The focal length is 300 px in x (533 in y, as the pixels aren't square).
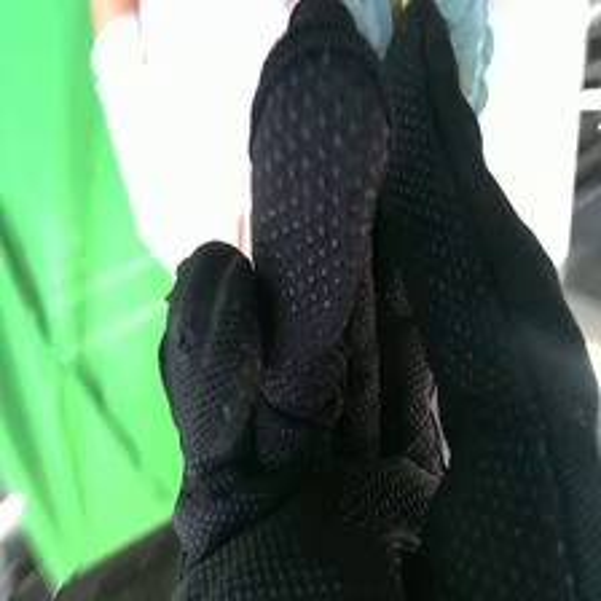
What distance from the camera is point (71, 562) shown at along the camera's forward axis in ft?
3.880

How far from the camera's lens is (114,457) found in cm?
113.1

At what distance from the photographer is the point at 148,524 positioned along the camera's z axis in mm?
1266

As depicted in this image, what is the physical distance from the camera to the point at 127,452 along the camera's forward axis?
1.143m

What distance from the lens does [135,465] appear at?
117.1cm

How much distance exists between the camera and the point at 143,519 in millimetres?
1248
